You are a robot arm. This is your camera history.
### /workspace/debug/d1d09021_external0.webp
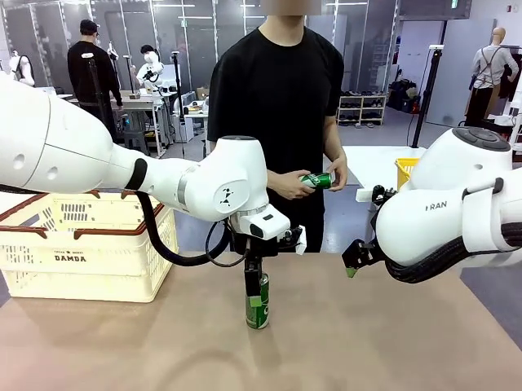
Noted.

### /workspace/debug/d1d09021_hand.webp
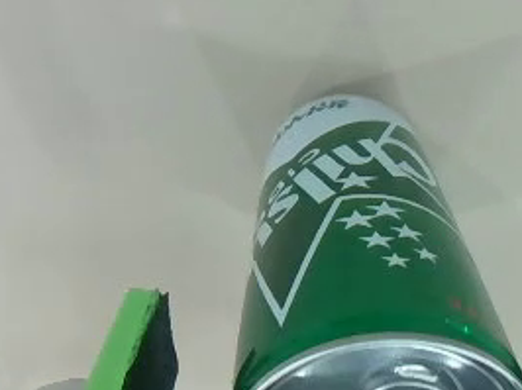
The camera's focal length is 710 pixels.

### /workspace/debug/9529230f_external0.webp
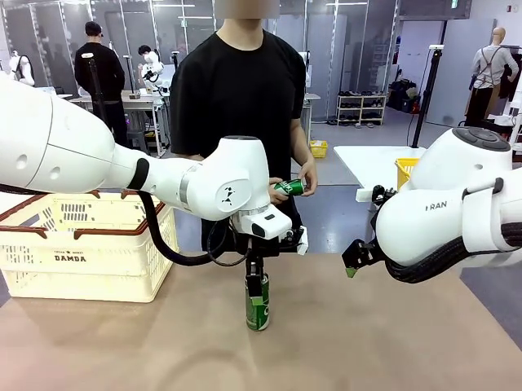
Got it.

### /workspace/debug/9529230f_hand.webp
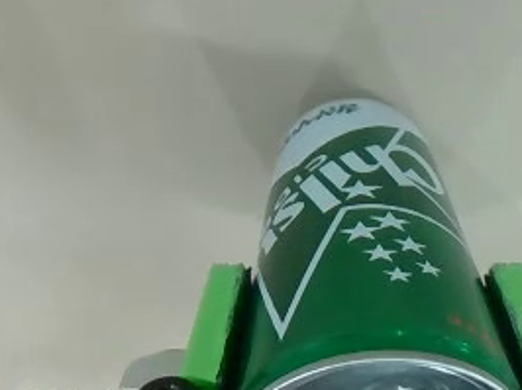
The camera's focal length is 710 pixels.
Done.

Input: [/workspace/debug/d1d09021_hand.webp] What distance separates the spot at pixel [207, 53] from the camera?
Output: The spot at pixel [207, 53] sits about 0.221 meters away.
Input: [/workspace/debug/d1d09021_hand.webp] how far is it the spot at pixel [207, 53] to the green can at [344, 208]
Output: Around 0.101 meters, point to point.
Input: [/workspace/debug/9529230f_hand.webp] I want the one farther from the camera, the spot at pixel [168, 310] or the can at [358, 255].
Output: I think the spot at pixel [168, 310].
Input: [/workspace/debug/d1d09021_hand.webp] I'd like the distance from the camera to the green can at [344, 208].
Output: Its depth is about 0.138 meters.
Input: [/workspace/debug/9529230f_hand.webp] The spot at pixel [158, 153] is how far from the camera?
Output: Depth: 0.237 meters.
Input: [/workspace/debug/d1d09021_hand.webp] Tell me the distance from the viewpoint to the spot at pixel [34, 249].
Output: Approximately 0.258 meters.
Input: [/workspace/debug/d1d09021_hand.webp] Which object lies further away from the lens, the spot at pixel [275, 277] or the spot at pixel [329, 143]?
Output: It's the spot at pixel [329, 143].
